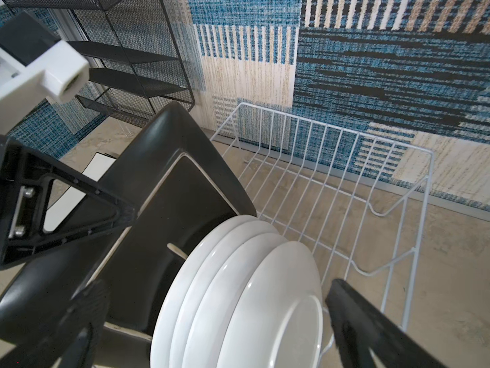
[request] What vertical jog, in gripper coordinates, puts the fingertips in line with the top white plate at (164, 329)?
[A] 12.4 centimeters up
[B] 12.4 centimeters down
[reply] [B] 12.4 centimeters down
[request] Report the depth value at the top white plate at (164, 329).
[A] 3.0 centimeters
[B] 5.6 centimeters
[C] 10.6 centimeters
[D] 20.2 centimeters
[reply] [D] 20.2 centimeters
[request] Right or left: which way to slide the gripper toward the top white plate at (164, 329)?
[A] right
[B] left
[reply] [B] left
